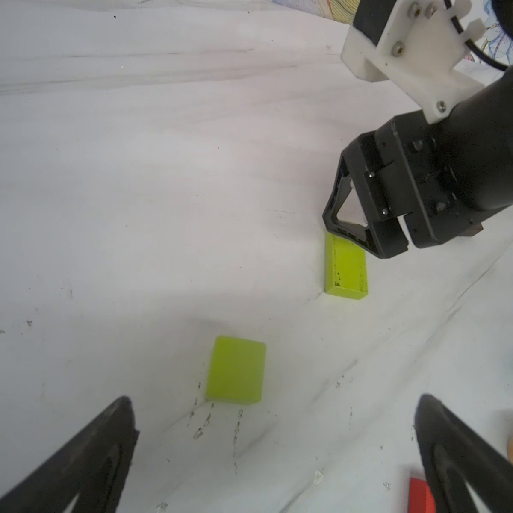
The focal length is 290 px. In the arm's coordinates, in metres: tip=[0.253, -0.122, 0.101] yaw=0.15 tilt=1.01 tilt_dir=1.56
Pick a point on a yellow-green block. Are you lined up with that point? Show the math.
Yellow-green block: pixel (236, 370)
Going straight down, the gripper lands at: (233, 421)
Gap right in the picture: about -0.005 m
Gap up in the picture: about 0.023 m
Picture right, in the arm's axes = (cos(yaw), sin(yaw)) = (cos(0.15), sin(0.15)) = (0.989, 0.149)
Picture up, in the arm's axes = (-sin(yaw), cos(yaw)) = (-0.149, 0.989)
Move = gap right * picture right + gap up * picture up = -0.005 * (0.989, 0.149) + 0.023 * (-0.149, 0.989) = (-0.008, 0.022) m
New position = tip + move = (0.253, -0.122) + (-0.008, 0.022) = (0.245, -0.100) m
Distance to move = sqrt((-0.008)^2 + 0.022^2) = 0.023 m
Lined up (within 0.02 m)? 0.023 >= 0.02, so no
